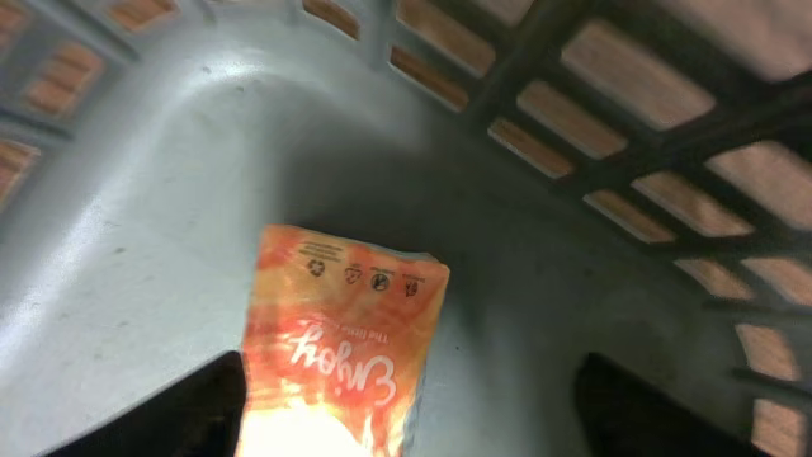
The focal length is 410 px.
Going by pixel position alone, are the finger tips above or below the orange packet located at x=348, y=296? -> below
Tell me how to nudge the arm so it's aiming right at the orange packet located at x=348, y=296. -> left: 1.5 cm / up: 0.8 cm
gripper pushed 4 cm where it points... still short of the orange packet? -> no
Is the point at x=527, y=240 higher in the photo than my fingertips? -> yes
